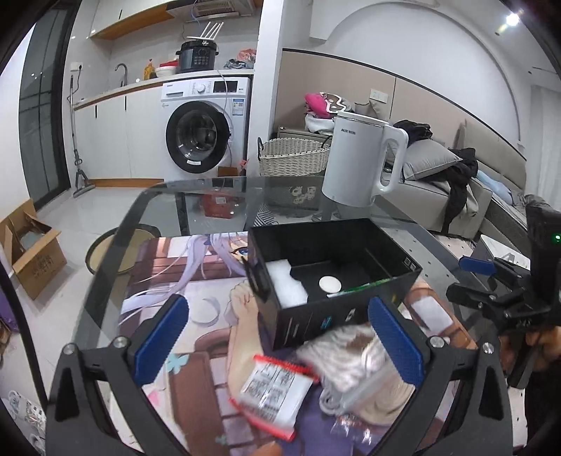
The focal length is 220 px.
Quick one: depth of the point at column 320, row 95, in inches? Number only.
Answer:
55.2
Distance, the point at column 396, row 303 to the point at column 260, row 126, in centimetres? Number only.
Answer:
129.9
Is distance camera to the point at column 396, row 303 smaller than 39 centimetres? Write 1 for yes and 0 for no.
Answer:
1
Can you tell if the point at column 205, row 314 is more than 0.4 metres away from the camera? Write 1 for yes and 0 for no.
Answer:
0
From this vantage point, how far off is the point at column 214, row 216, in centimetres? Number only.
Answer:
40.6
